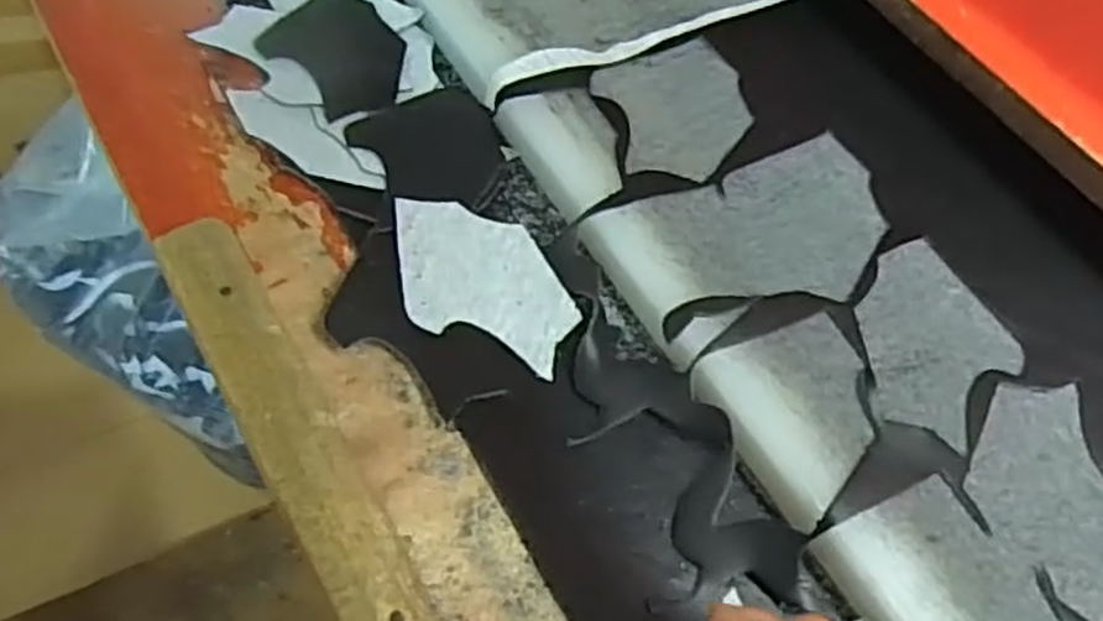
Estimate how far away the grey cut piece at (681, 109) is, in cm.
62.3
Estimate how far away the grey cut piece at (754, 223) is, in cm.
57.0
